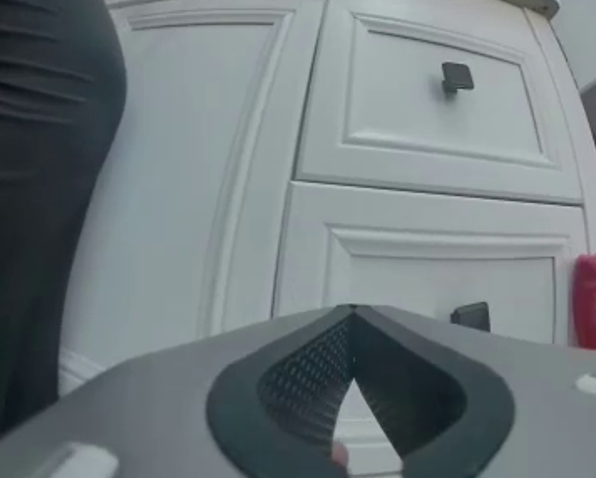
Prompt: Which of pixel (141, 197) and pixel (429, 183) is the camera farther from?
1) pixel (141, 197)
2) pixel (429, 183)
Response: 1

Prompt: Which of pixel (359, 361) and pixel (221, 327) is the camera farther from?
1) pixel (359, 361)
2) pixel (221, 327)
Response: 2

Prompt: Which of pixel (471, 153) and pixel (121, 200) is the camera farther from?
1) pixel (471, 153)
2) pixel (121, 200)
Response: 2

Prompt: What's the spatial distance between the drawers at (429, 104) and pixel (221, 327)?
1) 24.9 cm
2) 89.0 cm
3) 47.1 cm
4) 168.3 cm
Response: 1

